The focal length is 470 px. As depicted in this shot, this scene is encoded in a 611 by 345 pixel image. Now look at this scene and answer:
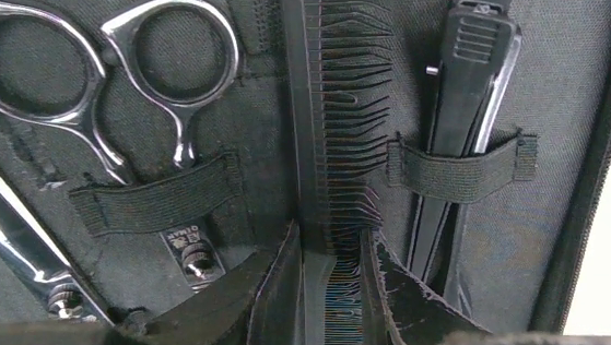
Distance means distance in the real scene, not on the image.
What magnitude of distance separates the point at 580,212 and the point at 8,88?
15.5 centimetres

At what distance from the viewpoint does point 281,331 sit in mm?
106

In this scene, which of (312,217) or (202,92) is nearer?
(202,92)

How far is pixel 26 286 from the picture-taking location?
13.4 centimetres

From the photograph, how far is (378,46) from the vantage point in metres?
0.114

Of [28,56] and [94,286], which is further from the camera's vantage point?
[94,286]

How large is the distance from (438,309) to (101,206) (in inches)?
3.56

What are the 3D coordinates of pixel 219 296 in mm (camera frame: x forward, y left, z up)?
(90, 16, -23)

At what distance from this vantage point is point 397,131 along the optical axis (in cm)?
12.8

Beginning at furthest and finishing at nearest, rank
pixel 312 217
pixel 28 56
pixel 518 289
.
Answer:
pixel 518 289 → pixel 312 217 → pixel 28 56

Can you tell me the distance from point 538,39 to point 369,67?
44 millimetres

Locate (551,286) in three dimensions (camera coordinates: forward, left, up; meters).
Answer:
(0.159, -0.088, -0.041)

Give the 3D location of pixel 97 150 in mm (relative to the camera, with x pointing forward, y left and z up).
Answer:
(116, 48, 5)

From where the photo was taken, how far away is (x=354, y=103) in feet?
0.396

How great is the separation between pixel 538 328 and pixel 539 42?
0.380 feet

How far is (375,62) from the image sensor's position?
11.6cm

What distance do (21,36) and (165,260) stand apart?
0.230 ft

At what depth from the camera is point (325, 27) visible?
0.359ft

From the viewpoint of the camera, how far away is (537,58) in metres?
0.115

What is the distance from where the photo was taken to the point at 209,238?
0.141m

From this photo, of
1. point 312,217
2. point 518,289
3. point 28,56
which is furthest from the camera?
point 518,289

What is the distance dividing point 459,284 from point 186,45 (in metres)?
0.118

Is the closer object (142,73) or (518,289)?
(142,73)
